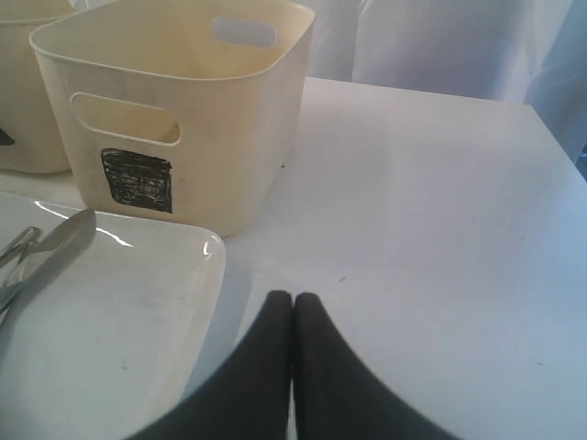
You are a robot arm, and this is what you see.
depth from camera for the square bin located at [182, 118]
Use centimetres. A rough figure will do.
It's roughly 30 centimetres from the lens.

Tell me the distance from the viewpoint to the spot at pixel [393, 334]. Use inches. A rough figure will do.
It's roughly 13 inches from the lens.

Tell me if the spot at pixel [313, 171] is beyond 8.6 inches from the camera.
yes

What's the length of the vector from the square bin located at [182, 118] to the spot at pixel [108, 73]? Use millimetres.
52 millimetres or so.

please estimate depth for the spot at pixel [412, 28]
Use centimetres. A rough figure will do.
69 centimetres from the camera.

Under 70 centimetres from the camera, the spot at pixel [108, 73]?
yes

